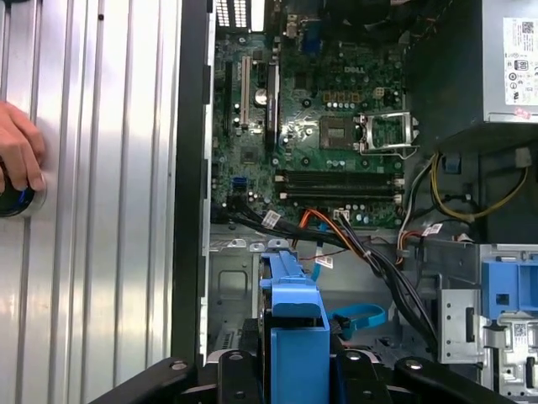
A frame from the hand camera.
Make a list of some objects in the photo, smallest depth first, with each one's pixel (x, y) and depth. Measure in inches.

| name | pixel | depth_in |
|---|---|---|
| metal drive bracket | [460, 323] | 10.7 |
| gray power supply | [472, 78] | 11.9 |
| black cable bundle | [408, 301] | 12.6 |
| black RAM slot | [313, 195] | 16.0 |
| black RAM slot | [324, 191] | 16.1 |
| black RAM slot | [227, 103] | 16.4 |
| green motherboard | [314, 159] | 16.6 |

